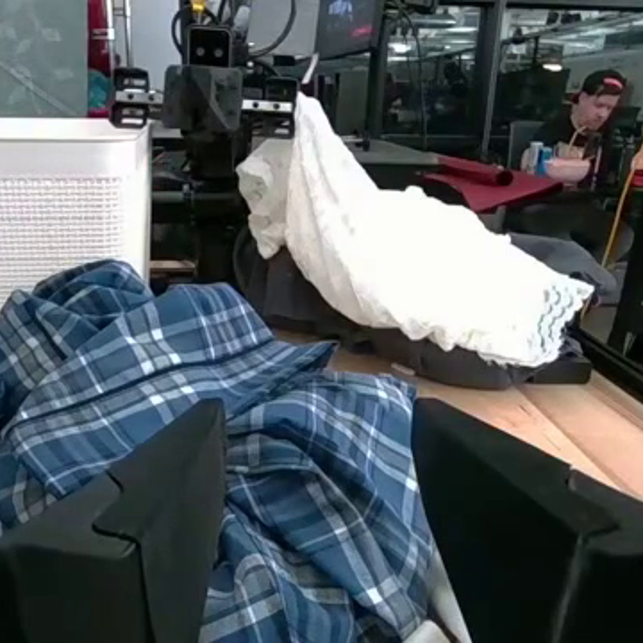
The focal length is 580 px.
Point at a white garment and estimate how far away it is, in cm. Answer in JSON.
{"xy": [399, 256], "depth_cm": 50.4}
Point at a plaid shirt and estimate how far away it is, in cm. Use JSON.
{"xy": [66, 377], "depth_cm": 27.9}
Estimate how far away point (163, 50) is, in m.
2.835
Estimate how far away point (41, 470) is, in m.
0.247
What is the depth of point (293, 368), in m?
0.336
